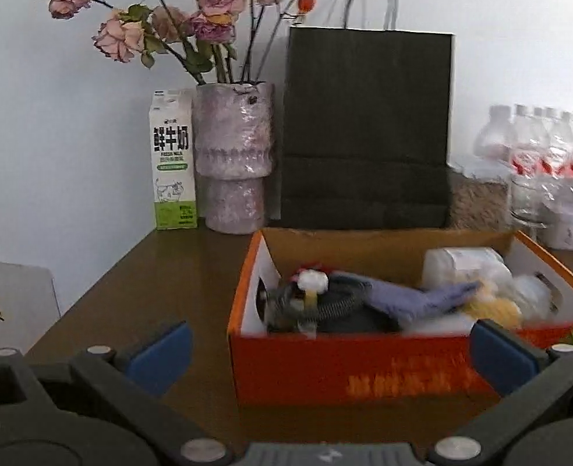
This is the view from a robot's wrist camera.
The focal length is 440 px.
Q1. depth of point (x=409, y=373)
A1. 309 mm

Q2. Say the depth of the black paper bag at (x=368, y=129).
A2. 625 mm

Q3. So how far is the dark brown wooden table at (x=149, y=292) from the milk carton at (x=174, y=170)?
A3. 251 mm

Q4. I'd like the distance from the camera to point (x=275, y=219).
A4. 743 mm

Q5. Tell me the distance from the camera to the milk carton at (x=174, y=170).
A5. 694 mm

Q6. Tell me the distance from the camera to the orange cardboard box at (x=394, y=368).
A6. 307 mm

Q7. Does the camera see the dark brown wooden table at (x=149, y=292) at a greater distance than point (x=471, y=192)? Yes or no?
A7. no

